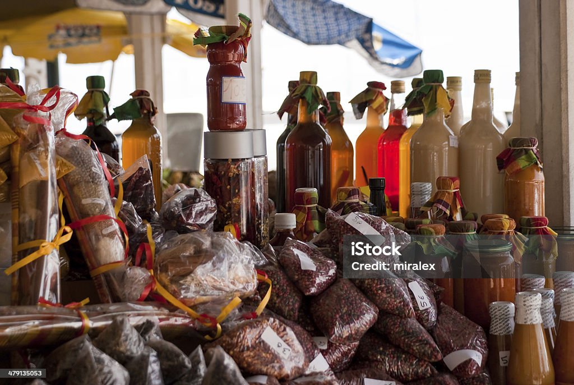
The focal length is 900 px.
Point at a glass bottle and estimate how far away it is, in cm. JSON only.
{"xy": [481, 153], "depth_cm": 169.2}
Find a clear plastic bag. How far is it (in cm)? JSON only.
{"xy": [206, 267], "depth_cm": 122.4}
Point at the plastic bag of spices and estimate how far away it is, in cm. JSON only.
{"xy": [460, 343], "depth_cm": 134.2}
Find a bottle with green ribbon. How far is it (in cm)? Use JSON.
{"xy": [307, 143], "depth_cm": 160.1}
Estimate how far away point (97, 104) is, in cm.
162.1
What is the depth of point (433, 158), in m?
1.668
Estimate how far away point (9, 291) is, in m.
1.206
